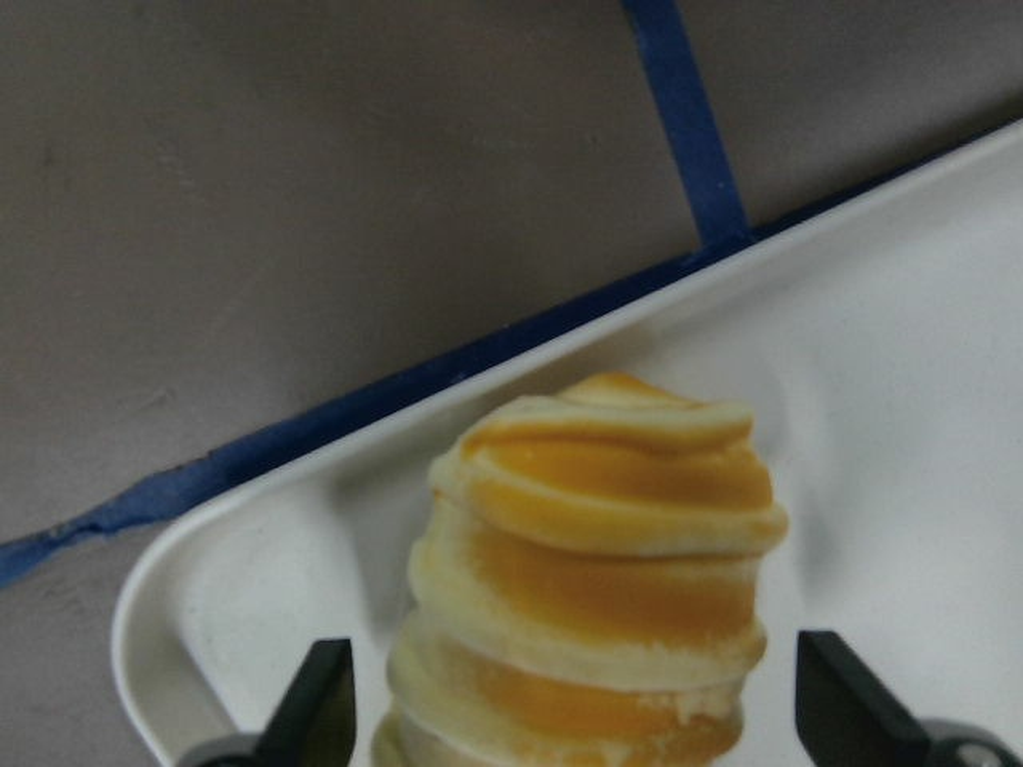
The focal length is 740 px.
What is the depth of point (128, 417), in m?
0.147
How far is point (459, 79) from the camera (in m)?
0.140
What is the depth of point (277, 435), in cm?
15.0
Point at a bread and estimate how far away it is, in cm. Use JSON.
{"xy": [592, 542], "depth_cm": 11.6}
